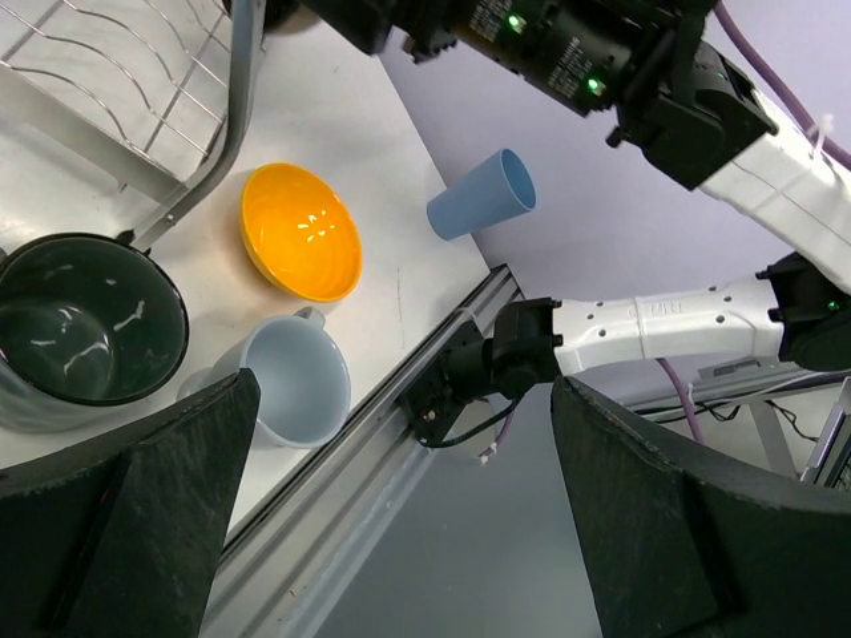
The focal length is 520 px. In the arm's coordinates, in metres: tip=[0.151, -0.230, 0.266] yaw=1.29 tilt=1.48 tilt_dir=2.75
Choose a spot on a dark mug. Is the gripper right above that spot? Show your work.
Dark mug: pixel (87, 334)
Going straight down, the gripper lands at: (64, 502)
Gap right in the picture ~ -0.024 m, after correcting for the viewing angle (in raw pixels, the point is right of the landing spot)
Gap up in the picture ~ 0.094 m
Picture right, in the arm's axes = (cos(yaw), sin(yaw)) = (cos(1.29), sin(1.29)) = (0.277, 0.961)
Picture up, in the arm's axes = (-sin(yaw), cos(yaw)) = (-0.961, 0.277)
Move = gap right * picture right + gap up * picture up = -0.024 * (0.277, 0.961) + 0.094 * (-0.961, 0.277) = (-0.097, 0.003) m
Target = tip + move = (0.151, -0.230) + (-0.097, 0.003) = (0.054, -0.227) m
Distance to move = sqrt((-0.097)**2 + 0.003**2) = 0.097 m
Lined up (within 0.02 m)? 0.097 >= 0.02, so no
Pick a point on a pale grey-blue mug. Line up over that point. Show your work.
Pale grey-blue mug: pixel (286, 387)
Going straight down, the gripper lands at: (64, 502)
Gap right in the picture ~ 0.100 m
Gap up in the picture ~ 0.092 m
Picture right, in the arm's axes = (cos(yaw), sin(yaw)) = (cos(1.29), sin(1.29)) = (0.277, 0.961)
Picture up, in the arm's axes = (-sin(yaw), cos(yaw)) = (-0.961, 0.277)
Move = gap right * picture right + gap up * picture up = 0.100 * (0.277, 0.961) + 0.092 * (-0.961, 0.277) = (-0.061, 0.122) m
Target = tip + move = (0.151, -0.230) + (-0.061, 0.122) = (0.090, -0.108) m
Distance to move = sqrt((-0.061)**2 + 0.122**2) = 0.136 m
Lined up to begin with (within 0.02 m)? 0.136 >= 0.02, so no
